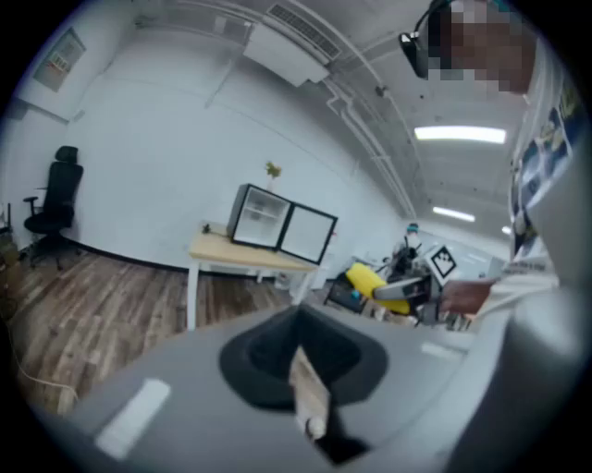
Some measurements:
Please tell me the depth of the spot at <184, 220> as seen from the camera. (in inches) approx. 51.8 in
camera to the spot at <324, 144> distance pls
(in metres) approx. 2.152 m
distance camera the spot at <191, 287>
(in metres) approx. 0.686 m
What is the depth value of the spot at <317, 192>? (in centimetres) approx. 231.8 cm
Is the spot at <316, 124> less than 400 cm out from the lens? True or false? true
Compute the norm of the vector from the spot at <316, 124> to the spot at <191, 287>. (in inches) approx. 106.5 in
